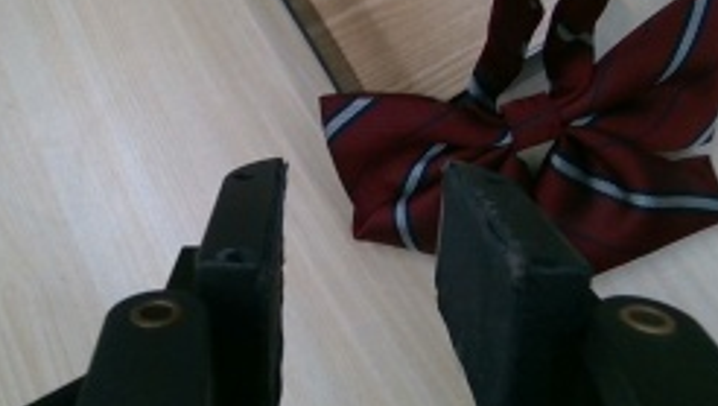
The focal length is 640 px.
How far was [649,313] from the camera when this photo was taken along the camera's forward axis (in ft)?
0.24

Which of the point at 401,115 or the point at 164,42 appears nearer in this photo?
the point at 401,115

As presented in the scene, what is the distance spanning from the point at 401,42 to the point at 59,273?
16.7 centimetres

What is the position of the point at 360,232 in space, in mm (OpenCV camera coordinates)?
(0, 10, 231)

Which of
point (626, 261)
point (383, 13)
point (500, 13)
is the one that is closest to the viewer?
point (500, 13)

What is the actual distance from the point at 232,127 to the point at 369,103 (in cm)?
7.5

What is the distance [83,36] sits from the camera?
26.6 centimetres

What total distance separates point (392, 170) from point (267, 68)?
0.246 ft

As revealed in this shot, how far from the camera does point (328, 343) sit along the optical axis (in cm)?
24.1

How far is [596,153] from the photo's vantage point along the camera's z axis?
0.21 metres

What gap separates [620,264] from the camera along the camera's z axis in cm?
22.7

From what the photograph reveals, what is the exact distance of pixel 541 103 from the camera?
0.21m

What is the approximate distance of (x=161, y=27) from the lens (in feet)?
0.86

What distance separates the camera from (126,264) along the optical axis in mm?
251

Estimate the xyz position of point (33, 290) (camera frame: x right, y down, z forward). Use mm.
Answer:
(-134, 36, 253)

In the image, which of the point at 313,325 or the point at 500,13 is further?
the point at 313,325

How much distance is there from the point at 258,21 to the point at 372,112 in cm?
8.6

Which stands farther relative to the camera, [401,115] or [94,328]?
[94,328]

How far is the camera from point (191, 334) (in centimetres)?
6.4

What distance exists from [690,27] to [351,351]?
154mm

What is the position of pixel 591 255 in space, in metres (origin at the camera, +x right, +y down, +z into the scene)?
(0.077, 0.017, 0.222)

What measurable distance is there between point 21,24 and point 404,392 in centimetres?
22.8

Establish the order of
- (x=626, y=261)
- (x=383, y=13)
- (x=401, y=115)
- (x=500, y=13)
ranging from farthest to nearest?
(x=383, y=13), (x=626, y=261), (x=401, y=115), (x=500, y=13)
